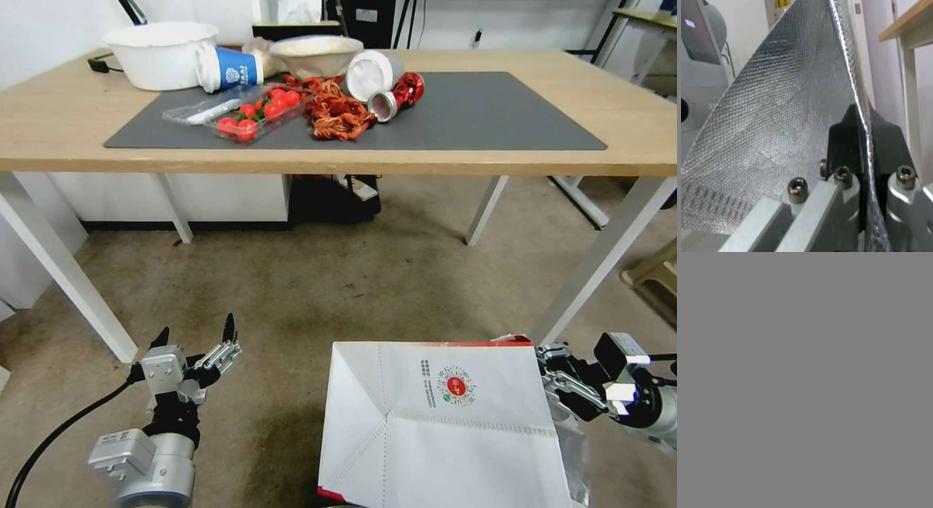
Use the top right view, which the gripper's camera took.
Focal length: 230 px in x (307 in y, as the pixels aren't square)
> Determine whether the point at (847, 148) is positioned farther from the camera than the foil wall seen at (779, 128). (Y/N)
N
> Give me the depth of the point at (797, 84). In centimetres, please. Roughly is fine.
The depth is 16 centimetres.
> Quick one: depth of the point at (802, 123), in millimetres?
It's roughly 168 millimetres from the lens.
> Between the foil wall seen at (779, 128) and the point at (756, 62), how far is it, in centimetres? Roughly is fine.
Roughly 4 centimetres.
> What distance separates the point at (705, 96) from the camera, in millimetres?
About 300 millimetres from the camera.
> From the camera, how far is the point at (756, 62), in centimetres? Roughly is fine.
15 centimetres, roughly.
